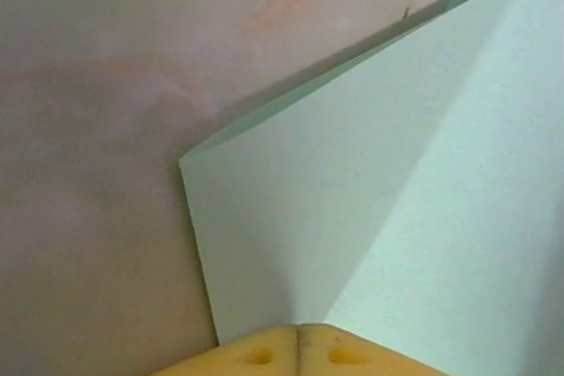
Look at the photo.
Counting only the direction the gripper points, the thin pale mint-green paper sheet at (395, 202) is ahead of the jaw tips by 0.7 inches.
To reach the thin pale mint-green paper sheet, the hand has to go right.
